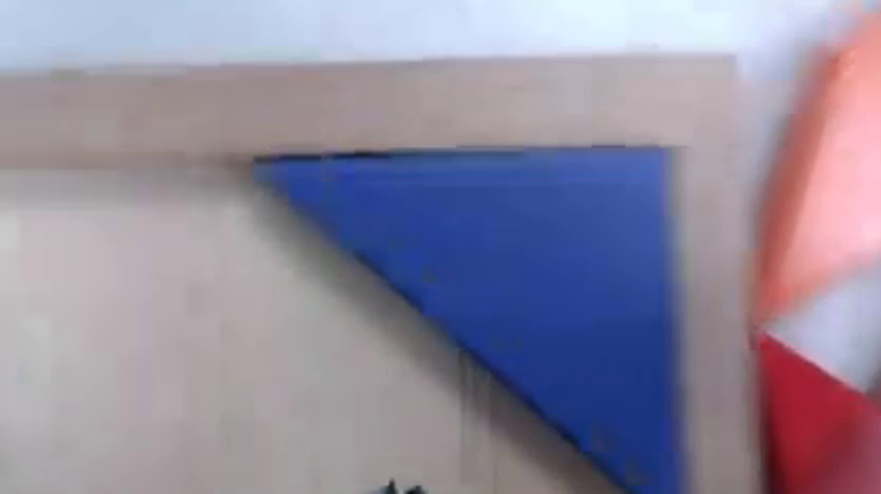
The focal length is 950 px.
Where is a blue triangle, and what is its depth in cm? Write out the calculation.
Position in the image: (533, 254)
Edges: (468, 350), (644, 148)
Size in the image = √((644 - 468)² + (350 - 148)²) = 268 px
Actual size ≈ 3.4 cm
Depth = focal length × actual size / size in the image = 950 × 3.4 / 268 = 12.1 cm
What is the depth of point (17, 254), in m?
0.11
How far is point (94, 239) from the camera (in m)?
0.12
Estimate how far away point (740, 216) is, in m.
0.12
